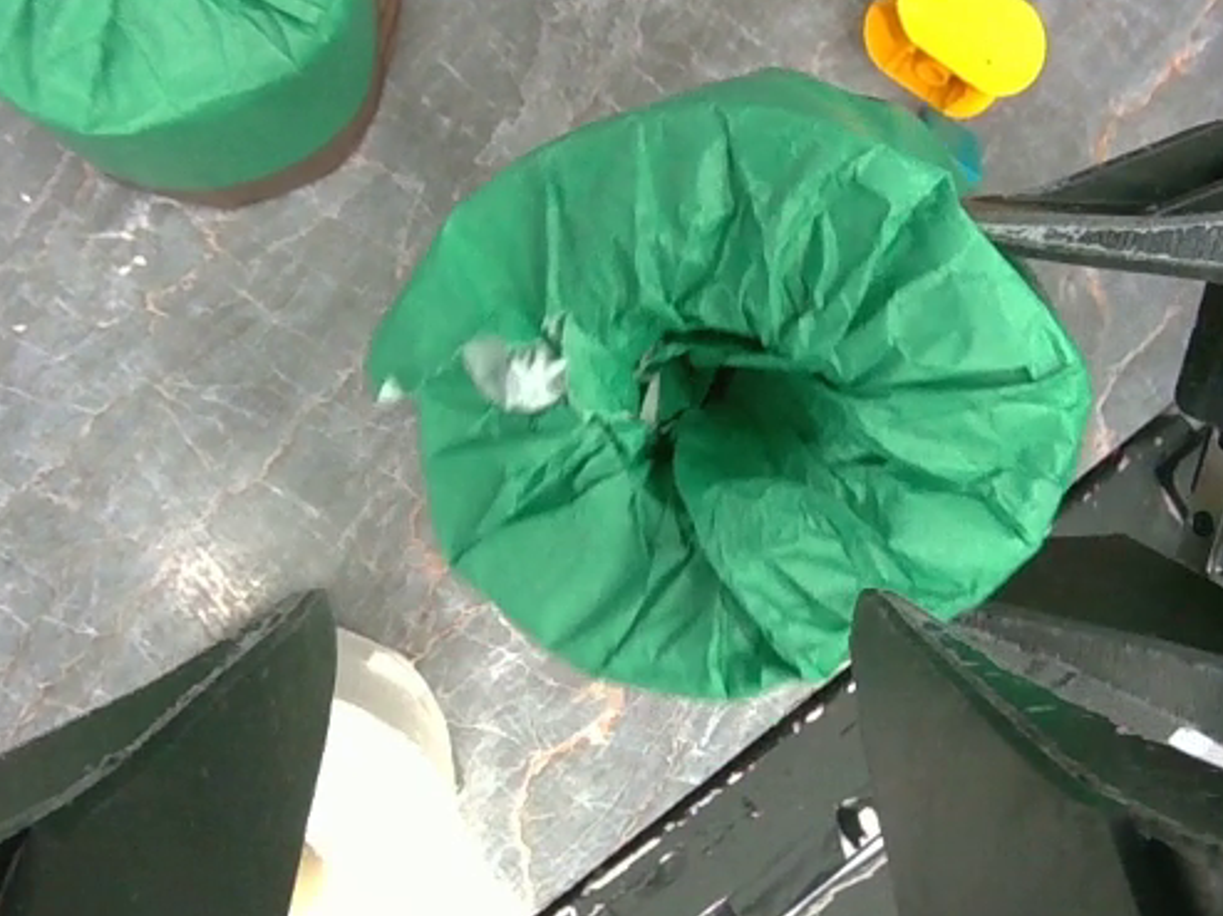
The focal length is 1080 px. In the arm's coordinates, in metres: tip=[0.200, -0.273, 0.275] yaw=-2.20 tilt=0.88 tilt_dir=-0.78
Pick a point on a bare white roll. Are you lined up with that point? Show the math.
Bare white roll: pixel (403, 907)
Going straight down, the gripper lands at: (550, 581)
Gap right in the picture ≈ -0.029 m
Gap up in the picture ≈ -0.106 m
Picture right, in the arm's axes = (cos(yaw), sin(yaw)) = (cos(-2.20), sin(-2.20)) = (-0.589, -0.808)
Picture up, in the arm's axes = (-sin(yaw), cos(yaw)) = (0.808, -0.589)
Move = gap right · picture right + gap up · picture up = -0.029 · (-0.589, -0.808) + (-0.106) · (0.808, -0.589) = (-0.069, 0.086) m
Goal = tip + move = (0.200, -0.273) + (-0.069, 0.086) = (0.131, -0.187) m
Length of the move = √((-0.069)² + 0.086²) = 0.110 m
Lined up (within 0.02 m)? 0.110 ≥ 0.02, so no
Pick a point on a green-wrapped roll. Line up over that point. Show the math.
Green-wrapped roll: pixel (162, 13)
Going straight down, the gripper lands at: (550, 581)
Gap right in the picture ≈ -0.087 m
Gap up in the picture ≈ 0.136 m
Picture right, in the arm's axes = (cos(yaw), sin(yaw)) = (cos(-2.20), sin(-2.20)) = (-0.589, -0.808)
Picture up, in the arm's axes = (-sin(yaw), cos(yaw)) = (0.808, -0.589)
Move = gap right · picture right + gap up · picture up = -0.087 · (-0.589, -0.808) + 0.136 · (0.808, -0.589) = (0.161, -0.010) m
Goal = tip + move = (0.200, -0.273) + (0.161, -0.010) = (0.361, -0.283) m
Length of the move = √(0.161² + (-0.010)²) = 0.161 m
Lined up before the move (within 0.02 m)? 0.161 ≥ 0.02, so no
